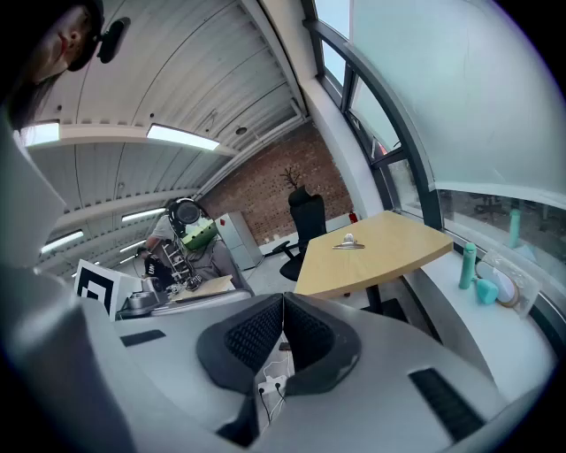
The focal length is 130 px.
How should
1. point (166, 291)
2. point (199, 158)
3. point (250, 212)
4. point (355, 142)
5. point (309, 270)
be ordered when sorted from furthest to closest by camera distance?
point (250, 212), point (199, 158), point (355, 142), point (166, 291), point (309, 270)

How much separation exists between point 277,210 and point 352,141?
220.2 centimetres

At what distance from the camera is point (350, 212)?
2313 millimetres

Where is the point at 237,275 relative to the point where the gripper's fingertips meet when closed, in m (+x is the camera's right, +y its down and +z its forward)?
(-0.457, 0.444, 1.171)

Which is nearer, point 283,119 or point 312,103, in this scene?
point 312,103

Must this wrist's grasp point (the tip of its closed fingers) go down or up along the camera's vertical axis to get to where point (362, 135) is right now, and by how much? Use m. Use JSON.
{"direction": "up", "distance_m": 1.213}

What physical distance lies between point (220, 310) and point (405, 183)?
1.851 metres

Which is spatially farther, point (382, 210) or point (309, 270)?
point (382, 210)

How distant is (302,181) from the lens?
2926 mm

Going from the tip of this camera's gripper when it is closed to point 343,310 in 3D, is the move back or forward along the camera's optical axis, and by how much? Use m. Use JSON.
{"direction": "back", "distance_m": 0.032}

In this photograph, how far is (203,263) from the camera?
109.5 centimetres

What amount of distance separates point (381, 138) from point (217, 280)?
7.320ft

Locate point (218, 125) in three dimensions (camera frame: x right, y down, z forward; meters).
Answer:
(-1.154, -1.823, 1.935)

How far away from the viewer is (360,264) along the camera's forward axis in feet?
1.514

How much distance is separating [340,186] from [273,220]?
1768 mm

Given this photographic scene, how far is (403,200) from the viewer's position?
4.408ft

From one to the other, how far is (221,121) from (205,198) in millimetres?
2525

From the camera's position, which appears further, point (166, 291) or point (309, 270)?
point (166, 291)

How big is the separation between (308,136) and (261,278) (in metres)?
3.207

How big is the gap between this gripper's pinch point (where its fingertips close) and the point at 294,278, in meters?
1.185

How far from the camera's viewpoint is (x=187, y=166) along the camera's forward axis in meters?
2.573

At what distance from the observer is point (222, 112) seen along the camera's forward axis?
1697mm

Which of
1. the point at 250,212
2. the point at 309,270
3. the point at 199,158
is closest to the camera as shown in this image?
the point at 309,270

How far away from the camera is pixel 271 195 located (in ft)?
10.545

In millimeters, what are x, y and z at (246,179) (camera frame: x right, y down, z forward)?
(-946, -1218, 3267)

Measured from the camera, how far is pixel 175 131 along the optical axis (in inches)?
47.07

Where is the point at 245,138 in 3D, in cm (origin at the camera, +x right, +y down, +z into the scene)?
(-88.7, -207.3, 276.1)
